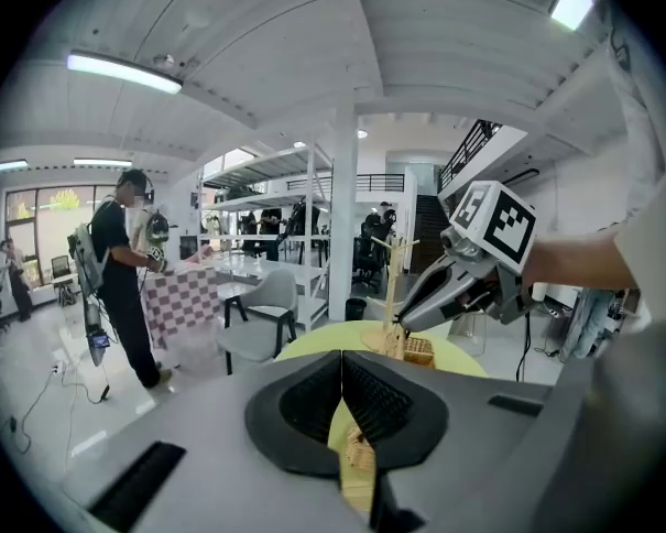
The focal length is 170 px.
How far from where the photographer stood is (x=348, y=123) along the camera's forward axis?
156.1 centimetres

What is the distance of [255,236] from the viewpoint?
1.74 meters

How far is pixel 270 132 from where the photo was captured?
2.09 meters

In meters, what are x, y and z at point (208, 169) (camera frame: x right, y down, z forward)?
(-4.400, -3.425, 4.613)

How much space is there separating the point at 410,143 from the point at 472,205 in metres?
7.86

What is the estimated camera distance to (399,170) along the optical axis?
21.675ft

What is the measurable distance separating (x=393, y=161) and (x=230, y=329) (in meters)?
8.47

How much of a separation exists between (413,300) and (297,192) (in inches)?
59.26

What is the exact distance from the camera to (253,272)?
5.972 feet

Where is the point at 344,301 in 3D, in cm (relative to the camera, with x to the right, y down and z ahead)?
(13.2, 41.9, 197.3)

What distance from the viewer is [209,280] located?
1328 millimetres

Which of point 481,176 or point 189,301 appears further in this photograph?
point 481,176

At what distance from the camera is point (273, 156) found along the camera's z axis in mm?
1501

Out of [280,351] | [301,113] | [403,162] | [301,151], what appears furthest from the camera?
[403,162]

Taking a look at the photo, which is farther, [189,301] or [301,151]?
[301,151]

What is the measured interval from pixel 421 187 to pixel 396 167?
4.695 ft

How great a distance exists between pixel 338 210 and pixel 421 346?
1.66 m

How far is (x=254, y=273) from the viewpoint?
5.978ft

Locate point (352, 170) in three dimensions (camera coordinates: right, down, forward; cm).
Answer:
(21.6, -108.6, 170.9)

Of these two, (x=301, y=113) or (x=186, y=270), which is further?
(x=301, y=113)

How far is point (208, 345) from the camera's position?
1.38m

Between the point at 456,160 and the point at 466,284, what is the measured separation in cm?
668.1

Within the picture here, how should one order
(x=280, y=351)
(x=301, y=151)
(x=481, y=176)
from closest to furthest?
(x=280, y=351) < (x=301, y=151) < (x=481, y=176)
